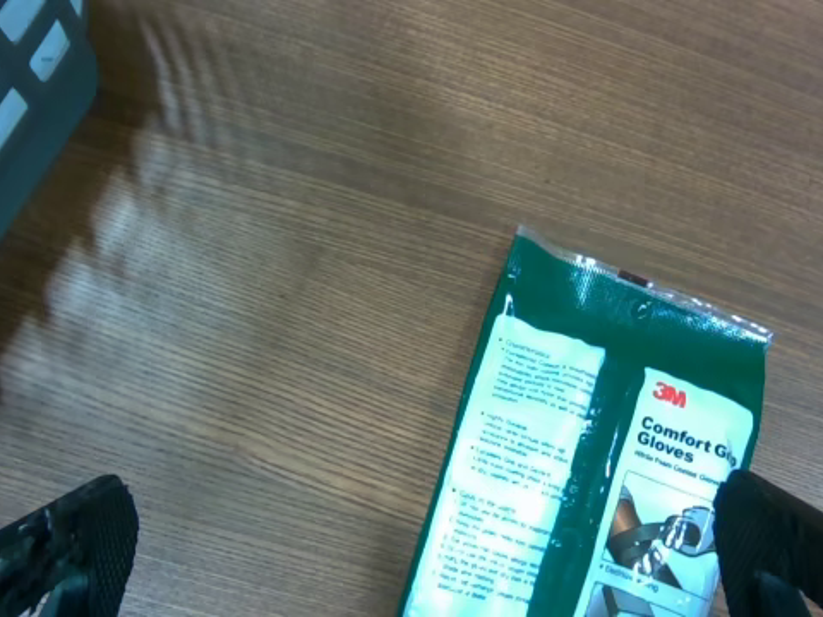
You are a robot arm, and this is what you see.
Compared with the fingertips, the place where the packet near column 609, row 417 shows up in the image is higher.
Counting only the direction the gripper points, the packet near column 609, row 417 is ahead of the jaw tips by 126 millimeters.
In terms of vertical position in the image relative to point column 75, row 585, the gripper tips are further up.
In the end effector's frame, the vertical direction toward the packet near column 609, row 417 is down.
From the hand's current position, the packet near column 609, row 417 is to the right.
